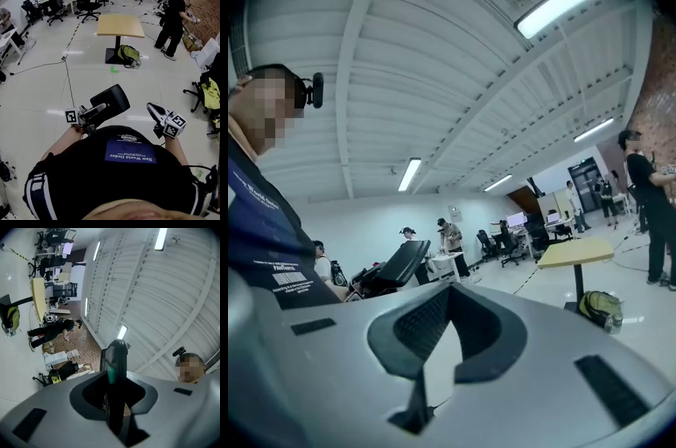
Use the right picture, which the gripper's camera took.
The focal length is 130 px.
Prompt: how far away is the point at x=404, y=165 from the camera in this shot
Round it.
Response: 255cm

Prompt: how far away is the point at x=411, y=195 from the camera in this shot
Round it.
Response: 364cm

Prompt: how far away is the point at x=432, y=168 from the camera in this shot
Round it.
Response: 260cm

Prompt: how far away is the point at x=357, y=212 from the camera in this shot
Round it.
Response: 278cm

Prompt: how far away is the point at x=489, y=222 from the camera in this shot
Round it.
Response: 504cm

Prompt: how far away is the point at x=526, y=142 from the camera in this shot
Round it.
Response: 267cm

